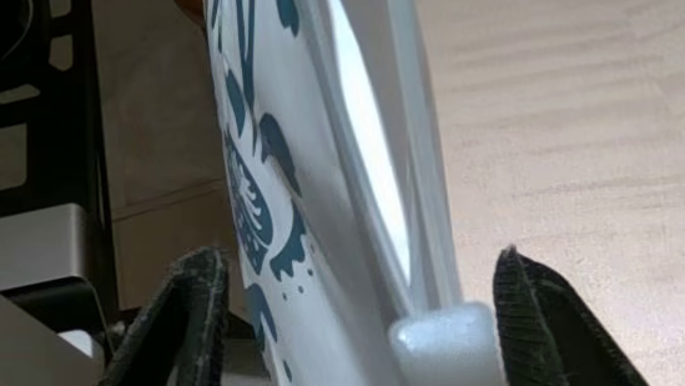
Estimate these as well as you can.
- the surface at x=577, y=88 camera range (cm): 31.9
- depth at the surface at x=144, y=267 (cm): 130.9
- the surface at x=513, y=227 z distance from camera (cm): 29.4
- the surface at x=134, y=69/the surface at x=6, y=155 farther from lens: surface at x=134, y=69
